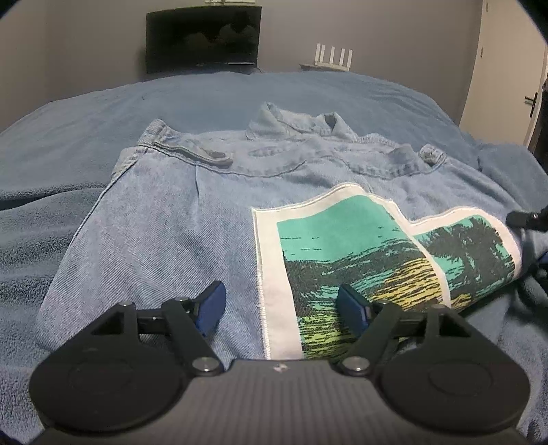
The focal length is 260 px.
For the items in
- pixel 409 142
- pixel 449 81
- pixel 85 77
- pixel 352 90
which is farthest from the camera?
pixel 449 81

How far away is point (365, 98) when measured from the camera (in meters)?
0.763

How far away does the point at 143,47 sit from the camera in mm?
1291

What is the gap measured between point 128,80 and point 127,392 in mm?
2084

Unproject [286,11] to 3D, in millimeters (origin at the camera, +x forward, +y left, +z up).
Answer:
(1360, -49, 1567)

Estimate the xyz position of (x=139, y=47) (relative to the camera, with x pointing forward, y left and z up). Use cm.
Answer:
(127.7, 100.5, 129.0)

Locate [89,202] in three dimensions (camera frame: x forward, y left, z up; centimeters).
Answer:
(23.1, 21.8, 2.8)

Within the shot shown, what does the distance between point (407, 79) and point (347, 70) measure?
64.9cm

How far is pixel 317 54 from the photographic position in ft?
5.317

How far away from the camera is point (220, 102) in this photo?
590mm

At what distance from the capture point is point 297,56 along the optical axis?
1.615 m

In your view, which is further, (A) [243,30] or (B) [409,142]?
(A) [243,30]

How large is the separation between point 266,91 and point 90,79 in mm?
1686

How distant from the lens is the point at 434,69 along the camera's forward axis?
1764 millimetres

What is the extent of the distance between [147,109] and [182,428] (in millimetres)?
698

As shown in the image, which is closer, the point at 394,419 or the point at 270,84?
the point at 394,419

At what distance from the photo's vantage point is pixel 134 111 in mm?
533

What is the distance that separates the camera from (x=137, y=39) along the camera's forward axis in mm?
1229

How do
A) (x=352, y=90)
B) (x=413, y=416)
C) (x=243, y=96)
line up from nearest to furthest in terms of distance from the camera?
1. (x=413, y=416)
2. (x=243, y=96)
3. (x=352, y=90)

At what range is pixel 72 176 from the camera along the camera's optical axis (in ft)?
0.841

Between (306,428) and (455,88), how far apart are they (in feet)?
9.926

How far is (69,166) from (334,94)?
0.776 metres

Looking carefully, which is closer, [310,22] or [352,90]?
[352,90]
